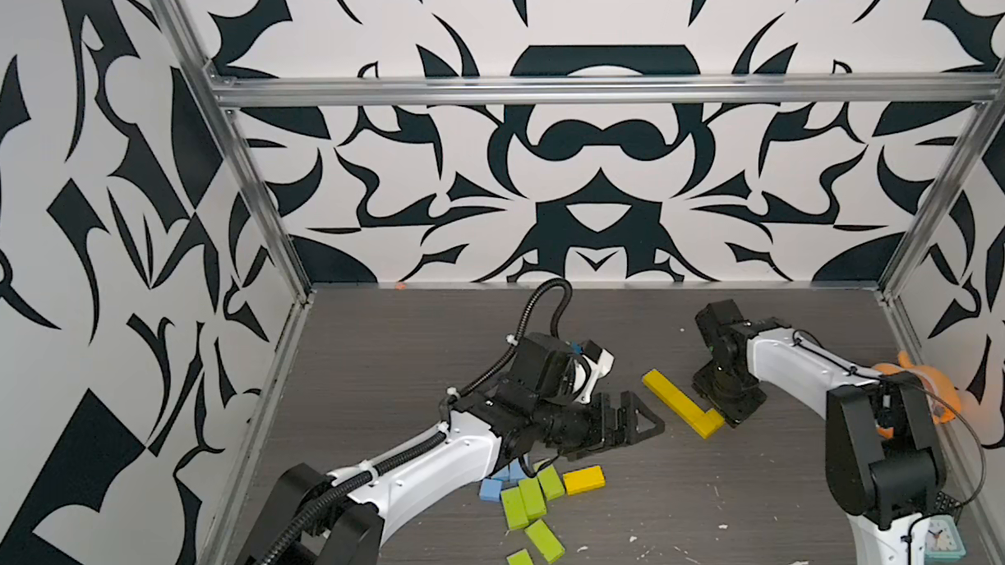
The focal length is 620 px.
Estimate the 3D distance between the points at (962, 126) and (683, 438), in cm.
67.4
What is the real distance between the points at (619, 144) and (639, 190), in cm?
10.3
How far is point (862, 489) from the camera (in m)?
0.585
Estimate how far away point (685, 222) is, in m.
1.162
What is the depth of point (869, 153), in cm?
105.3
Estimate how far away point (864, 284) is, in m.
1.275
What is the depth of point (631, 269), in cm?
124.6
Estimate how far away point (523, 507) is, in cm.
93.0
